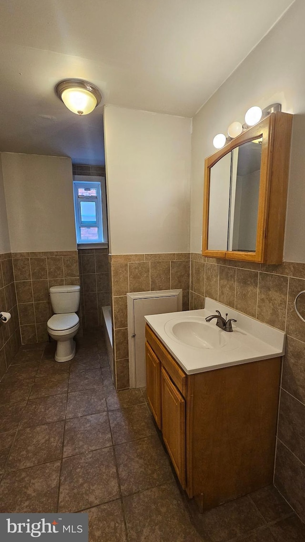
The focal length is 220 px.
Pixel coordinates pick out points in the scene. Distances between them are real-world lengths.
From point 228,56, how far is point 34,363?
10.2 ft

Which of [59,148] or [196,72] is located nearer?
[196,72]

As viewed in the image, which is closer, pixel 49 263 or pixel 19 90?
pixel 19 90

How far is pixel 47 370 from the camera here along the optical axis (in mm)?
2316

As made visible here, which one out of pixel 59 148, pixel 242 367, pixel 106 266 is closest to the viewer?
pixel 242 367

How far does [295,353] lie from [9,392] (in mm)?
2296

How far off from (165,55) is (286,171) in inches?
37.5

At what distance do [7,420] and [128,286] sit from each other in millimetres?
1369

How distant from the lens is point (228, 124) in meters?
1.42

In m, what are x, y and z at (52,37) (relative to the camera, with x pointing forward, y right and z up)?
(1.09, -0.50, 1.18)

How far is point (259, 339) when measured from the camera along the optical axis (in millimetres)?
1210

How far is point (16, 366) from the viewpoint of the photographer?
7.82 ft

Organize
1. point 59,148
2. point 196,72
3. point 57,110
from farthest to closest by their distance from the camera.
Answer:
point 59,148
point 57,110
point 196,72

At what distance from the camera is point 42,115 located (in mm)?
1792

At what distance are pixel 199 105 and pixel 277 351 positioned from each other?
1808 millimetres

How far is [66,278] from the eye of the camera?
9.62 ft

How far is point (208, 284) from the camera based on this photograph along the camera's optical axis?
1.71 meters

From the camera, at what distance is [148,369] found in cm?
156

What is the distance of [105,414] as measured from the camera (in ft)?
5.61

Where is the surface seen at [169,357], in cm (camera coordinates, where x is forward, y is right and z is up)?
(117, 9, -47)

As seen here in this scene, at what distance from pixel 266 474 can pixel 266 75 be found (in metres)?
2.12

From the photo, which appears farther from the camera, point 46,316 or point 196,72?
point 46,316

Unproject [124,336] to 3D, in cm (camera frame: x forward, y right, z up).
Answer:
(191, -25, -58)
